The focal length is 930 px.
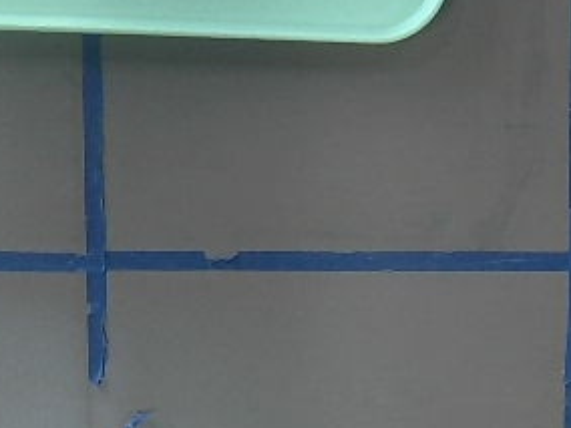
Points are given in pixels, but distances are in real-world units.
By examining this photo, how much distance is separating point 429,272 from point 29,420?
21.7 centimetres

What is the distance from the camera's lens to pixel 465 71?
468 mm

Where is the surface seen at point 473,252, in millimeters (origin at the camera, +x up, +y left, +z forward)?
(-19, -95, 466)

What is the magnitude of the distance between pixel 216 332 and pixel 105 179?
0.094m

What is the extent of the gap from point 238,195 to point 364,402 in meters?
0.123

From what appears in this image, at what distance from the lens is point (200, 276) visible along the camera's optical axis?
1.580 ft

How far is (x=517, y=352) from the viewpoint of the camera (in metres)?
0.464

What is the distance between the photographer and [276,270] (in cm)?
47.7

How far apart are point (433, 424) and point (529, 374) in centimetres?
5.6

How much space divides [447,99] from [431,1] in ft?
0.157

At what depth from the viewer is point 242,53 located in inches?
18.89

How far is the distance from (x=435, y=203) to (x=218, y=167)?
11.0cm

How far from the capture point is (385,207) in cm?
47.2

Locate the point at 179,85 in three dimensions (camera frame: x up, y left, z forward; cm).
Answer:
(6.3, 5.1, 48.3)

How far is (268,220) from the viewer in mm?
478

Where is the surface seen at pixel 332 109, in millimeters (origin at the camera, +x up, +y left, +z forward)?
(52, -24, 475)

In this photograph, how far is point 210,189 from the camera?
0.481 metres

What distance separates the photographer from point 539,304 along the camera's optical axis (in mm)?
462
